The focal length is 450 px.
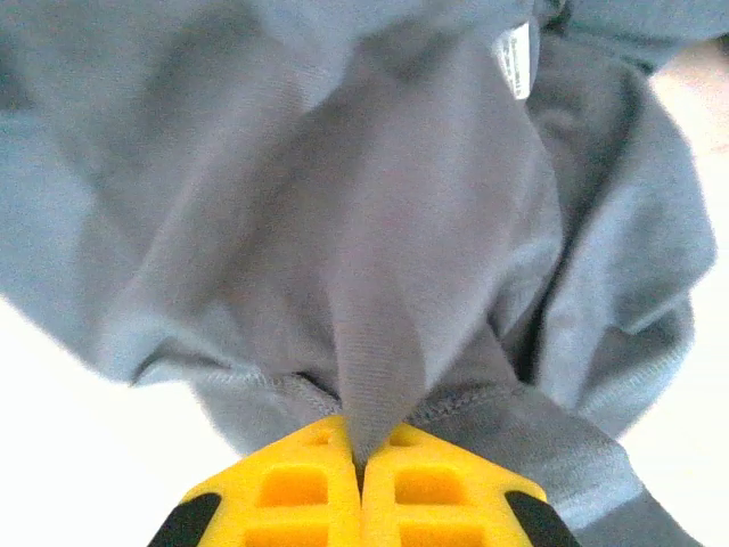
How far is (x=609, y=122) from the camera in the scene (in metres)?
0.149

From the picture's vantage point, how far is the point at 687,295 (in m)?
0.151

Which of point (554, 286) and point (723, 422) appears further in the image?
point (723, 422)

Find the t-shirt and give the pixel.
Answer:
(399, 228)

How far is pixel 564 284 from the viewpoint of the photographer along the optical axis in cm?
15.2

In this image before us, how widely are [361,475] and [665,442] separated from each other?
17.1 centimetres

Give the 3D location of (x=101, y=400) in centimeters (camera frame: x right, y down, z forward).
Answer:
(-11.2, 5.5, 19.4)

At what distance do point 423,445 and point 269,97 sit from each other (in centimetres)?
9.7

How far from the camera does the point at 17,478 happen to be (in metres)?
0.194

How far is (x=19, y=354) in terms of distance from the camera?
0.198 meters

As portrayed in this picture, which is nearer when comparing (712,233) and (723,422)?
(712,233)

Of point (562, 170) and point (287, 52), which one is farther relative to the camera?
point (562, 170)

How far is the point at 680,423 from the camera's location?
18.0 cm

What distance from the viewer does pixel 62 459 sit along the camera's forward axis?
0.194 meters

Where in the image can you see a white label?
(518,57)

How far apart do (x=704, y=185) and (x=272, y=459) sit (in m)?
0.207

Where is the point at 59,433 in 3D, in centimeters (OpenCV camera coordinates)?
(-13.1, 7.0, 19.5)

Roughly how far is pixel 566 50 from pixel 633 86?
31mm

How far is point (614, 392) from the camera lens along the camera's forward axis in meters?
0.169
